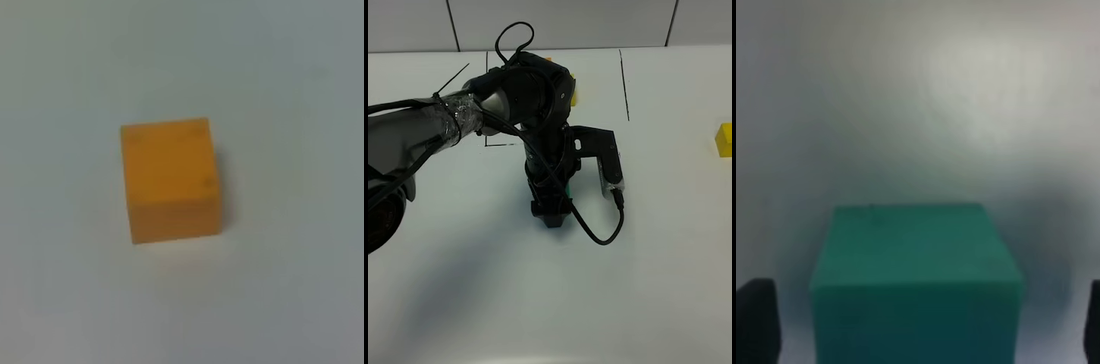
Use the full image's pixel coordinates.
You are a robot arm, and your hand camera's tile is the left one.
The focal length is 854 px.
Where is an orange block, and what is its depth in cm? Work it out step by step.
Pixel: (169, 180)
Endpoints: (166, 122), (178, 240)
Size in pixels = √((178 - 166)² + (240 - 122)²) = 119 px
Real size ≈ 5.2 cm
Depth = focal length × real size / size in pixels = 854 × 5.2 / 119 = 37.3 cm
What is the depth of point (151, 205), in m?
0.355
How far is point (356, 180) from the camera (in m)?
0.399
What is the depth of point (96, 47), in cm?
45.0
